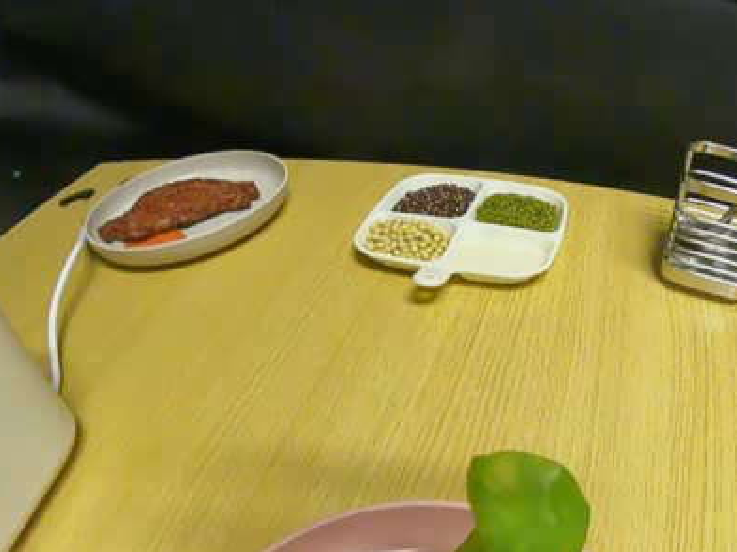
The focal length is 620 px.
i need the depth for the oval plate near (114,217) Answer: about 593 mm
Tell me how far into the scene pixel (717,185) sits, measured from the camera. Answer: about 381 mm
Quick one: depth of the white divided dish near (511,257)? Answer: about 459 mm
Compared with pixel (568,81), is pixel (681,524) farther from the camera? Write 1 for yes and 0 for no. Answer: 0
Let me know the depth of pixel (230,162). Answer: about 647 mm
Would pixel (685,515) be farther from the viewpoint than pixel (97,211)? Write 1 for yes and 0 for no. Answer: 0
